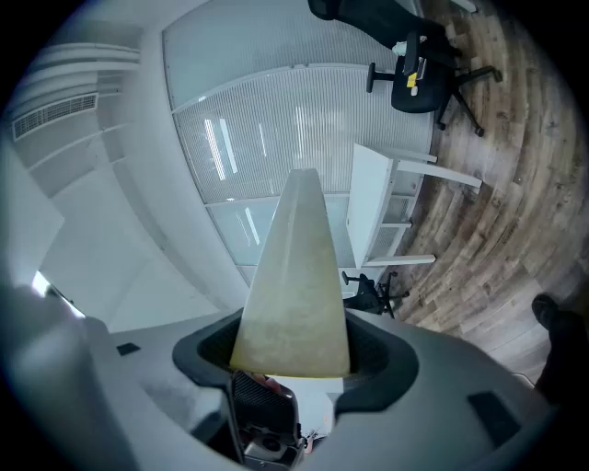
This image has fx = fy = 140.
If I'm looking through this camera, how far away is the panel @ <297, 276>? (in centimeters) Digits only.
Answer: 10.2
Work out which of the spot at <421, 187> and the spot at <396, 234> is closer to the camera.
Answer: spot at <421, 187>
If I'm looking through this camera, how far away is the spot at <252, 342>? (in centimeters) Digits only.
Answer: 7.0
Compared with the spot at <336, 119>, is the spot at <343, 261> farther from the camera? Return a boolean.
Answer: true
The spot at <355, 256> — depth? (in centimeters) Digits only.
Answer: 104.5
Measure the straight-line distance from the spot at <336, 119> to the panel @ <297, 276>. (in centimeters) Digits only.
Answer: 118.3
